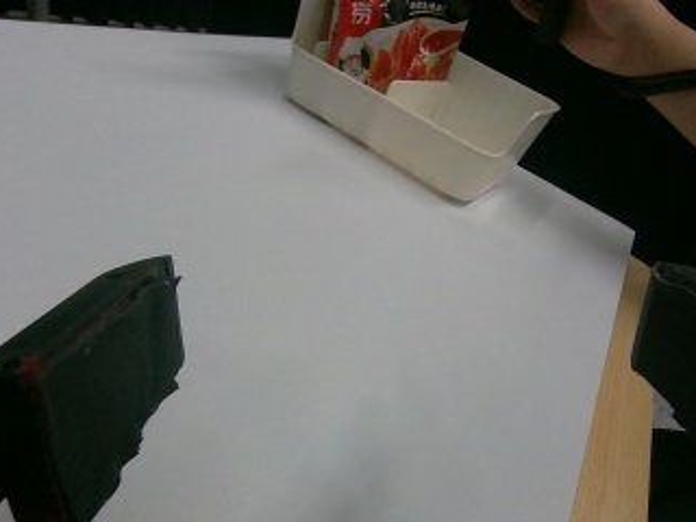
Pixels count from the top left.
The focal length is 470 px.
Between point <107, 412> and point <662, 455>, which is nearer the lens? point <107, 412>
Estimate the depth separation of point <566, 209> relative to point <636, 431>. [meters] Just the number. 0.245
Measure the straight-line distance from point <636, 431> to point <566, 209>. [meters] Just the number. 0.297
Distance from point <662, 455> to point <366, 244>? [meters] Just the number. 0.202
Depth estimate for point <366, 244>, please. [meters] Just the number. 0.300
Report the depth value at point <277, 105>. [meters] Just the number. 0.436
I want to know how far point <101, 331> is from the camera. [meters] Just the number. 0.065
